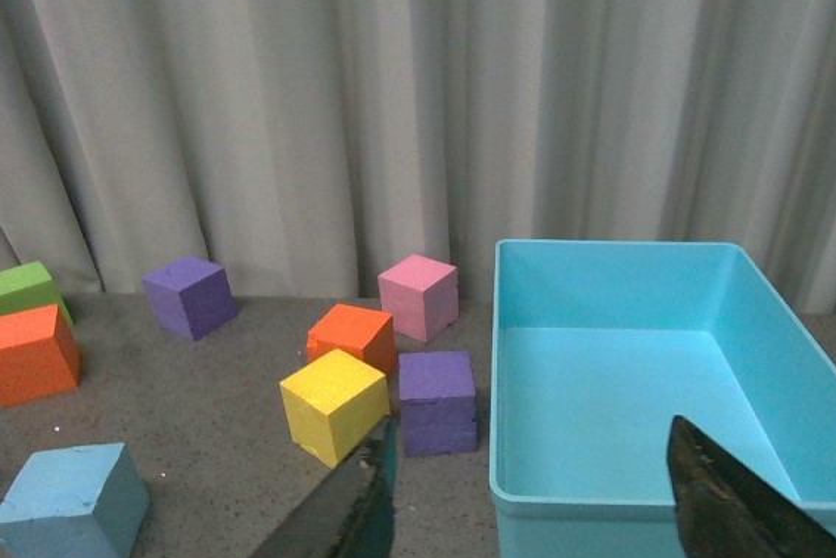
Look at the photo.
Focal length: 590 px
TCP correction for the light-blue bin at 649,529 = right 8.7 centimeters, down 19.7 centimeters
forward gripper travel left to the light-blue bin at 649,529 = 13.7 centimeters
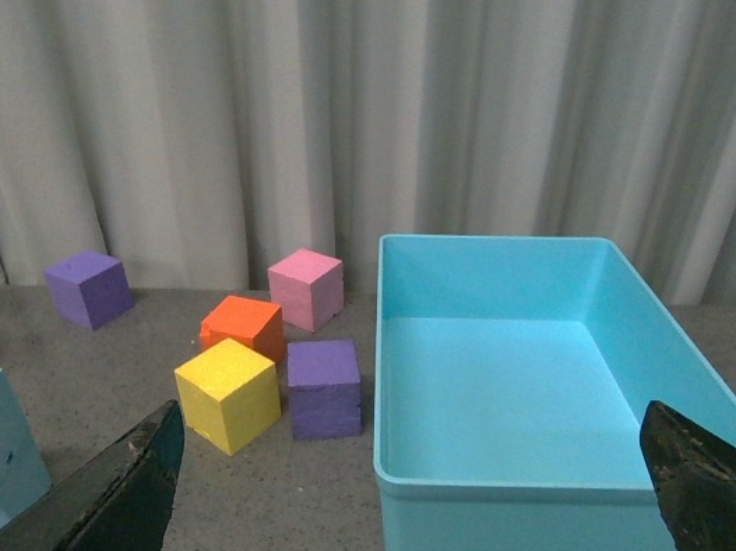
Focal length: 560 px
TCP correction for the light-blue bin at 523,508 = right 8.7 centimeters, down 19.6 centimeters
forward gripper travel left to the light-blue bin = 13.6 centimeters
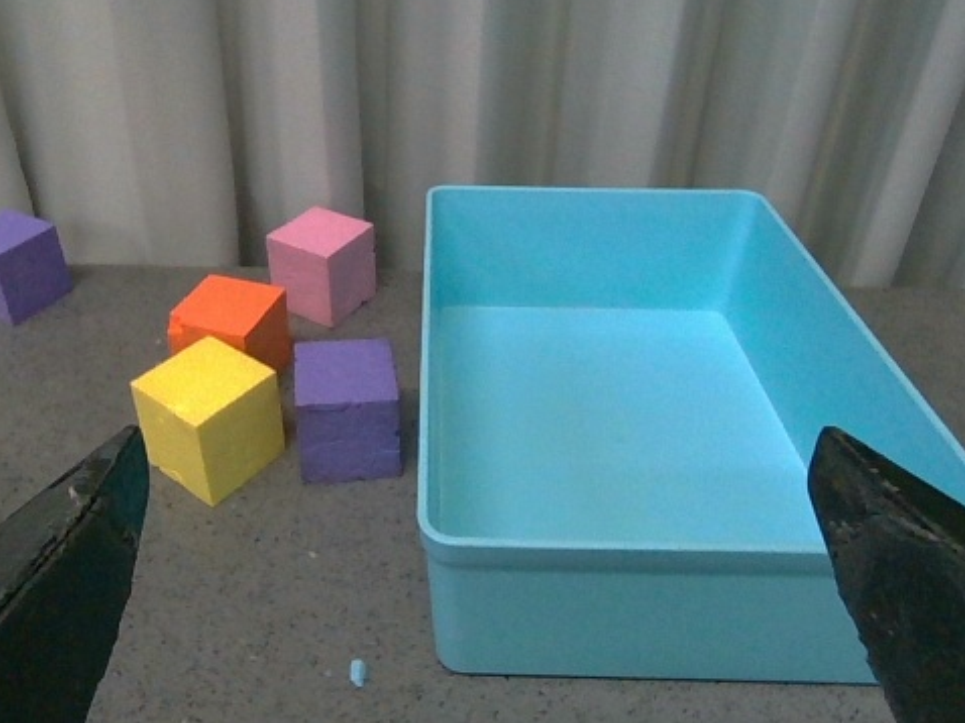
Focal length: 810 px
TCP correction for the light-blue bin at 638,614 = right 9.2 centimeters, down 22.0 centimeters
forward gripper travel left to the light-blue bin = 13.9 centimeters
